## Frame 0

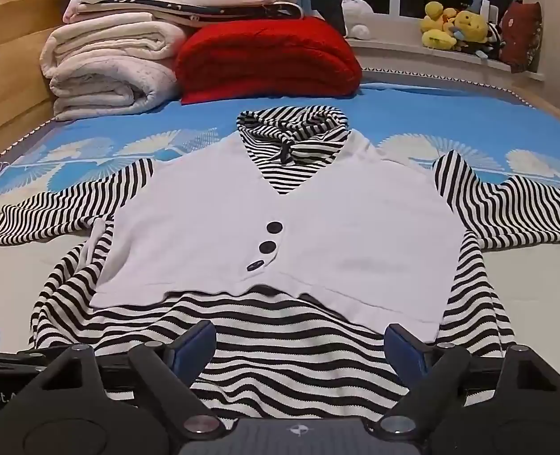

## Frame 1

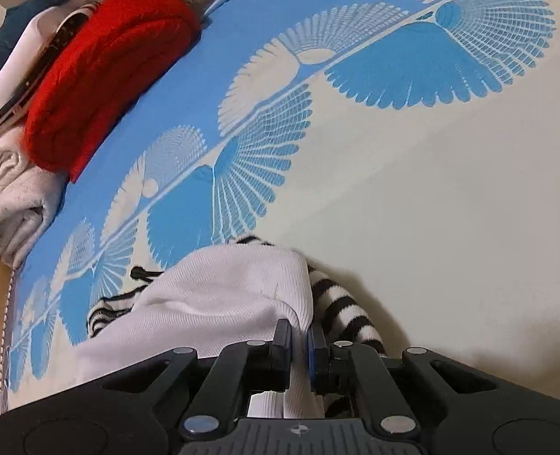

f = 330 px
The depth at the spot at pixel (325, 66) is 35.1 centimeters.
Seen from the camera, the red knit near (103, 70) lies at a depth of 64.2 centimeters.
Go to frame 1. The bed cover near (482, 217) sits 18.8 centimeters from the camera.
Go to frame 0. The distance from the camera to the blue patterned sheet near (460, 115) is 84.9 centimeters.
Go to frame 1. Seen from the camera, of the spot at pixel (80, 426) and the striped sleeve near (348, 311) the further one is the striped sleeve near (348, 311).
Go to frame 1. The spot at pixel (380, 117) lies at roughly 27.1 centimeters from the camera.
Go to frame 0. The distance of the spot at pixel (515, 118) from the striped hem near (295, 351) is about 107.3 centimeters.
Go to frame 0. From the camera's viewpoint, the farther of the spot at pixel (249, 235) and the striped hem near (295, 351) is the spot at pixel (249, 235).
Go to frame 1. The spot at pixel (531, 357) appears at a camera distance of 13.6 centimeters.
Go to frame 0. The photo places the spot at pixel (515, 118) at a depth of 86.2 centimeters.
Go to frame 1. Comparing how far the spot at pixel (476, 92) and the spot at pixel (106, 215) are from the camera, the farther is the spot at pixel (106, 215).
